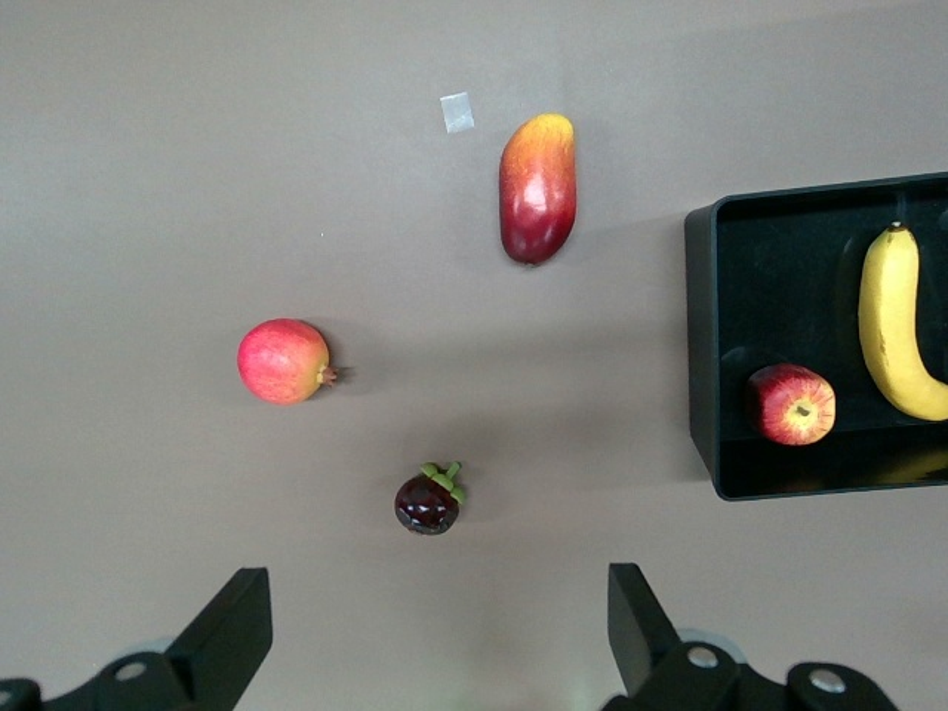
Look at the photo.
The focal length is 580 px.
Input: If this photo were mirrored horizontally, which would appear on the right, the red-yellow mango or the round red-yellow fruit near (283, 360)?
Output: the round red-yellow fruit
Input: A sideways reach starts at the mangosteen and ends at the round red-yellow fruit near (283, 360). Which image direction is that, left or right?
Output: left
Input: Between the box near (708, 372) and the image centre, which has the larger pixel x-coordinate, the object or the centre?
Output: the object
